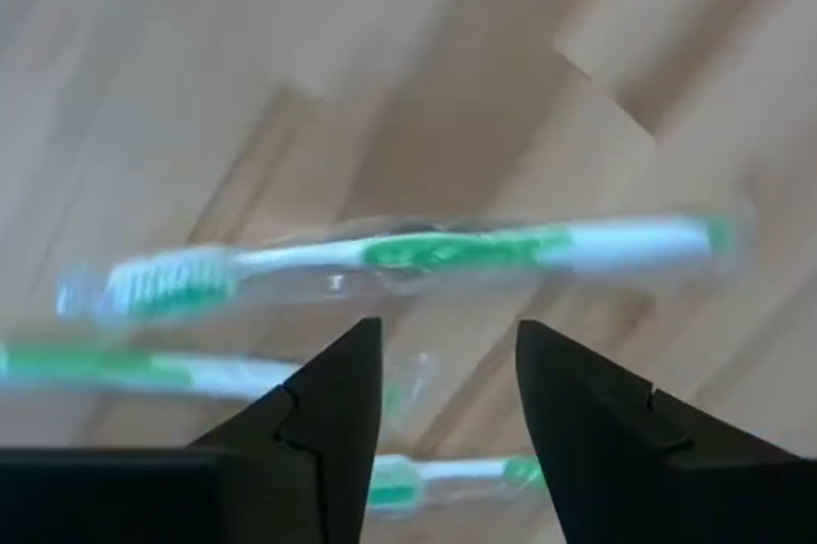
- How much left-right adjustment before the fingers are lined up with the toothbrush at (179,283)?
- Left by 7.4 cm.
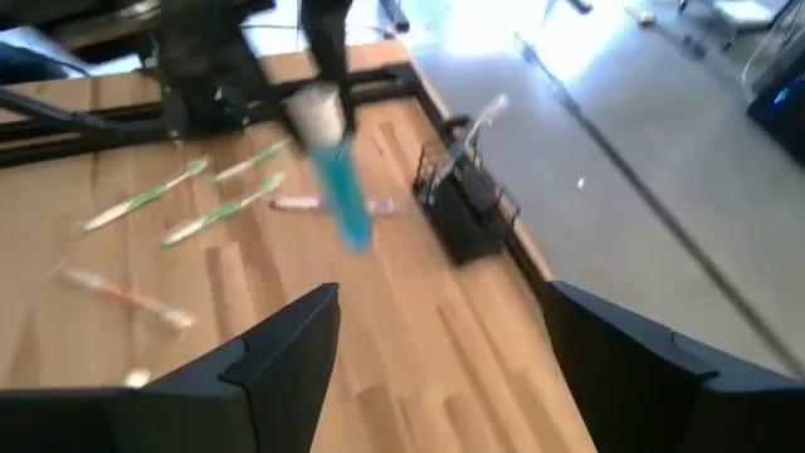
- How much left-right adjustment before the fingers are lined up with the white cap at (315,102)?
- Left by 5.7 cm.
